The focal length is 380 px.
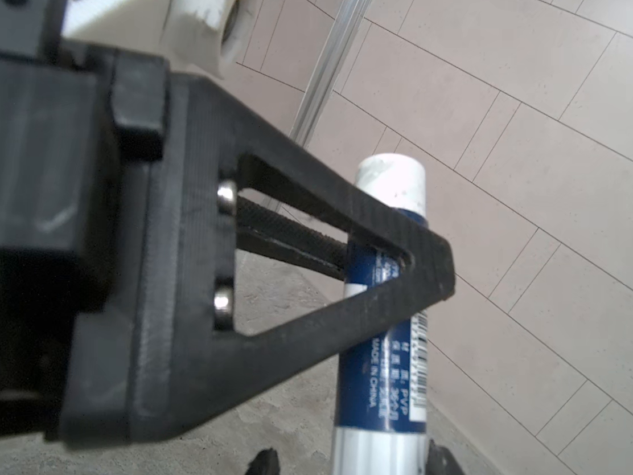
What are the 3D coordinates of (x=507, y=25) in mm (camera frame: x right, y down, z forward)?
(296, -303, 576)

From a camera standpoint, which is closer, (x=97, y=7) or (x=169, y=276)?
(x=169, y=276)

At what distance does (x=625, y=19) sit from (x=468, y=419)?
1.982ft

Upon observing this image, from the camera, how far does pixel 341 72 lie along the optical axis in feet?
2.506

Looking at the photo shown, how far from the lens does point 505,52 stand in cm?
57.9

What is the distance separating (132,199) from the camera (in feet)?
0.238

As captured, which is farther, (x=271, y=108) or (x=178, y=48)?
(x=271, y=108)

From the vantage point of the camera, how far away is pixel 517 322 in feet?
1.903

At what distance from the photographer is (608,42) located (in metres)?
0.497

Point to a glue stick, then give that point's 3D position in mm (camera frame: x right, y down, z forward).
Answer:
[383, 375], at (17, 33, 95)

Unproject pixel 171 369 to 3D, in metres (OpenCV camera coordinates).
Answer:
(-0.023, 0.020, 0.065)

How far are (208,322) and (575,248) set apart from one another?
60.9 cm

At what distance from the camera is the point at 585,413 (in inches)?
20.63

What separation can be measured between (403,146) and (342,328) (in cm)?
64.6

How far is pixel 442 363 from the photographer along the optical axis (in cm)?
65.6

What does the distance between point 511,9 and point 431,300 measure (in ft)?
2.099

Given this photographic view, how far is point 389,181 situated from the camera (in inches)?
4.51

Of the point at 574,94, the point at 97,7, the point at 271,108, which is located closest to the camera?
the point at 97,7
